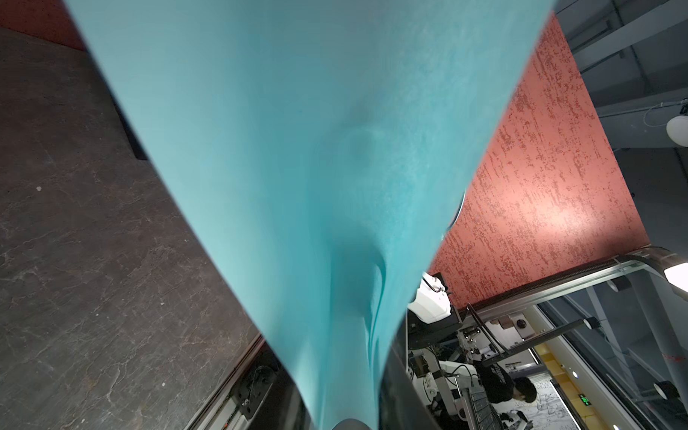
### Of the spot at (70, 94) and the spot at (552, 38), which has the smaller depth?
The spot at (70, 94) is in front.

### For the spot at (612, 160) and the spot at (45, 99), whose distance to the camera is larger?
Looks like the spot at (612, 160).

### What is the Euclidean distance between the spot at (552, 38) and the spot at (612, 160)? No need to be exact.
Just about 0.31 m.

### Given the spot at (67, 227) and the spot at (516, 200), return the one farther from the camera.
My answer is the spot at (516, 200).

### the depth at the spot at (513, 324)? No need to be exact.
About 0.74 m from the camera.

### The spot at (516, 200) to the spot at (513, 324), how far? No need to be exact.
The distance is about 0.34 m.

